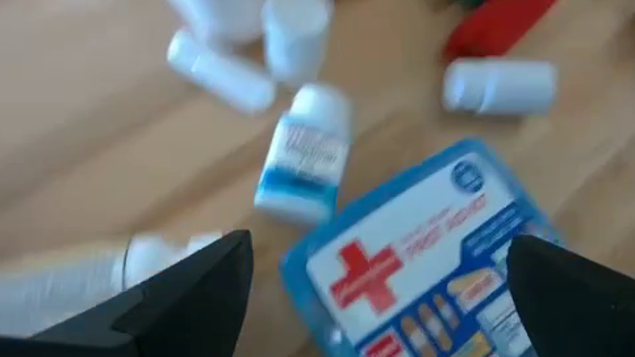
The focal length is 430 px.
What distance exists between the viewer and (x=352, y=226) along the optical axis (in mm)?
248

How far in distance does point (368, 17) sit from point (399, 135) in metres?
0.10

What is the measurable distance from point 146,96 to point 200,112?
1.54 inches

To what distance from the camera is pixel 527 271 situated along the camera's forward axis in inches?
3.65

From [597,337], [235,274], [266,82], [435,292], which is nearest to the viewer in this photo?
[597,337]

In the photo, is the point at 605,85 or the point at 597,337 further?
the point at 605,85

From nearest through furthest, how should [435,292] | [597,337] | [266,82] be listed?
[597,337] → [435,292] → [266,82]

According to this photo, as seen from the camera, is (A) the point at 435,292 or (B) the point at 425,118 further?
(B) the point at 425,118

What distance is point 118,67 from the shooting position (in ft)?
1.02

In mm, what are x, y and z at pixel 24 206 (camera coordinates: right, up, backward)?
(-186, -18, -279)

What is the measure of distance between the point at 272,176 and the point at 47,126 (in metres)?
0.16

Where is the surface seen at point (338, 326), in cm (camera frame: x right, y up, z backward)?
(1.2, -8.0, -23.1)

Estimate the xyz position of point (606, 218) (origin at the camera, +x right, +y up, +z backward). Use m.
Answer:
(0.216, -0.030, -0.304)

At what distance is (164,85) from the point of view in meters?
0.31

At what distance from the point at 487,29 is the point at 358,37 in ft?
0.32

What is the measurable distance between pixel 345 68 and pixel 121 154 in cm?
16.9

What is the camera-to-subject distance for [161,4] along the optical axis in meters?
0.33

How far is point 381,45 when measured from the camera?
0.33 m

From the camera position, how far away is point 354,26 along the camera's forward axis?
33.4 centimetres

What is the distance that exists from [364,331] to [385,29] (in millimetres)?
229

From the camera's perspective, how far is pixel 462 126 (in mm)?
317

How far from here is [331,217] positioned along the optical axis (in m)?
0.26
